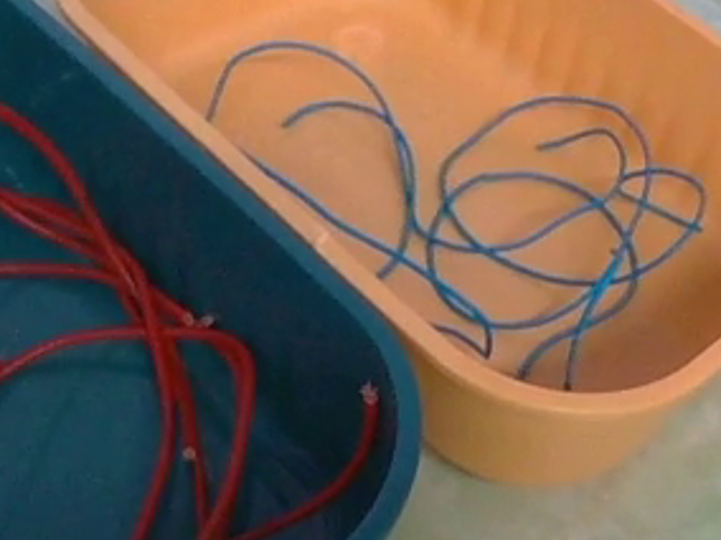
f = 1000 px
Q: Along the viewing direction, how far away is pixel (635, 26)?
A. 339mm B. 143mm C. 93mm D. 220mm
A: A
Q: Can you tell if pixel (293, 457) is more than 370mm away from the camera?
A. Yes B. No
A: B
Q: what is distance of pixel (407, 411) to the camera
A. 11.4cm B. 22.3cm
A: B
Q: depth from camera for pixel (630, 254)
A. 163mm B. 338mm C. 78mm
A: B
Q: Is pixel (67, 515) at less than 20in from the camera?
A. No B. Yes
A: B
